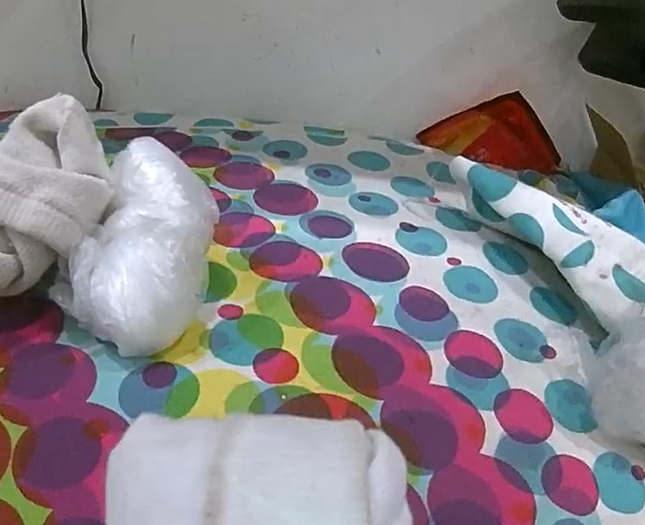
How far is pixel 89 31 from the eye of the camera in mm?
295

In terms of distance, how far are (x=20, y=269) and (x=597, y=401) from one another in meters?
0.194

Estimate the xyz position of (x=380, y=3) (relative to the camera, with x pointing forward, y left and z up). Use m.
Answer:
(0.292, -0.037, 0.156)

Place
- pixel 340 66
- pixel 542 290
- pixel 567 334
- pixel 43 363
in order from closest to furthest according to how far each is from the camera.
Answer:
pixel 43 363 → pixel 567 334 → pixel 542 290 → pixel 340 66

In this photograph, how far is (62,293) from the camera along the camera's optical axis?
0.155 meters

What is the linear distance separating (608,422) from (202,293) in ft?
0.472

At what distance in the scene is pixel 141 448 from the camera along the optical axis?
75mm

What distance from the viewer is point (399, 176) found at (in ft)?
0.973

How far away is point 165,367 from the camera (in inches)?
6.32

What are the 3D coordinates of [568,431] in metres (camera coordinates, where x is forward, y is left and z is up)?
(0.165, -0.087, -0.054)

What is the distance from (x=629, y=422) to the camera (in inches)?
6.00

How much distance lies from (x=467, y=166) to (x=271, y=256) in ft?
0.350

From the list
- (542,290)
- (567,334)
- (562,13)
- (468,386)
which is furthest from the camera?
(562,13)

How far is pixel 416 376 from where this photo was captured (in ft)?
0.570

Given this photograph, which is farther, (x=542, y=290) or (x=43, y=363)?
(x=542, y=290)

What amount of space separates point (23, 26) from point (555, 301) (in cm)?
34.6

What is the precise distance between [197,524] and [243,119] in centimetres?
29.4

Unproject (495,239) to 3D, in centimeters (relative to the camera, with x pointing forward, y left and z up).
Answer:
(25.9, -8.6, 1.4)

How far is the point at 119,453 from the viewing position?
7.6cm

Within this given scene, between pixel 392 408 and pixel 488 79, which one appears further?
pixel 488 79

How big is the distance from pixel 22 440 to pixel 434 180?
246mm

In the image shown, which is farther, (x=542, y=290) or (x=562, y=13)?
(x=562, y=13)

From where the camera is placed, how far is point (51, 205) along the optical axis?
14.8 cm
